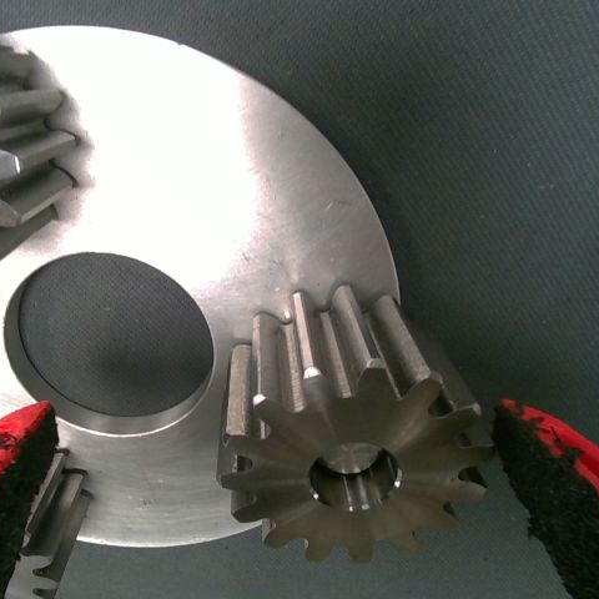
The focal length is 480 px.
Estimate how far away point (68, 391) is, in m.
0.12
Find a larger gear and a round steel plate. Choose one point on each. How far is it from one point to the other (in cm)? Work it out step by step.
Larger gear: at (355, 438), depth ≈ 8.2 cm
Round steel plate: at (242, 162), depth ≈ 9.2 cm
Offset across the image ≈ 5.3 cm
Depth offset = 9.2 − 8.2 = 1.0 cm
Distance = √(offset across the image² + depth offset²) = √(5.3² + 1.0²) = 5.4 cm
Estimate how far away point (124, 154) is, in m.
0.09
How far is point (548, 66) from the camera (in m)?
0.09
